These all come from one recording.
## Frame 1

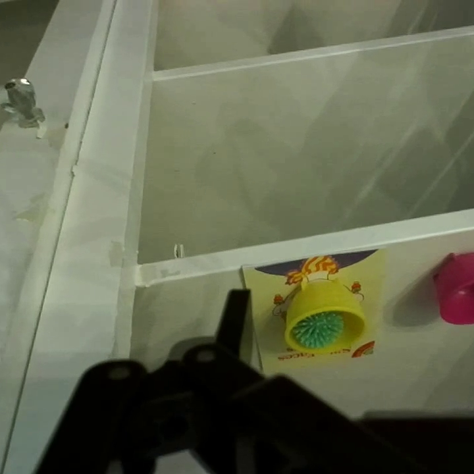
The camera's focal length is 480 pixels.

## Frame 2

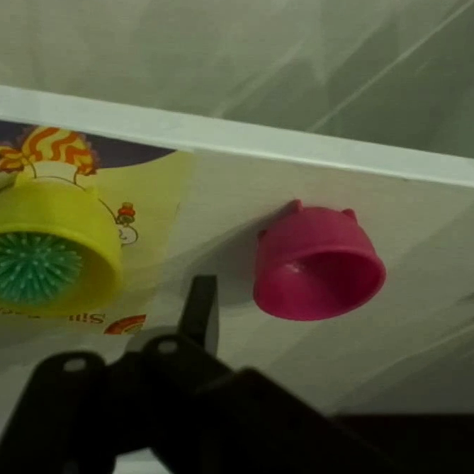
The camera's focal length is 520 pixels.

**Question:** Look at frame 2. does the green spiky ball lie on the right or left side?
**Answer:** Left

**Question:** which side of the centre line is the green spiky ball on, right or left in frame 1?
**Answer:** Right

